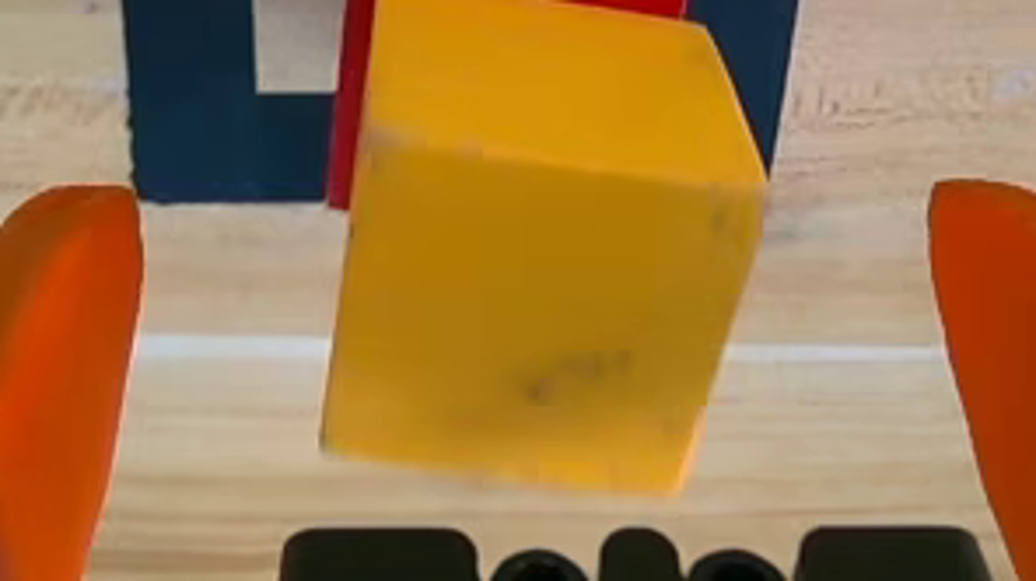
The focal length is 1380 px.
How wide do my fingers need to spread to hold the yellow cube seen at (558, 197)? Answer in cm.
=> 3.9
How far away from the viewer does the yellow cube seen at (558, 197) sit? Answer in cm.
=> 13.0
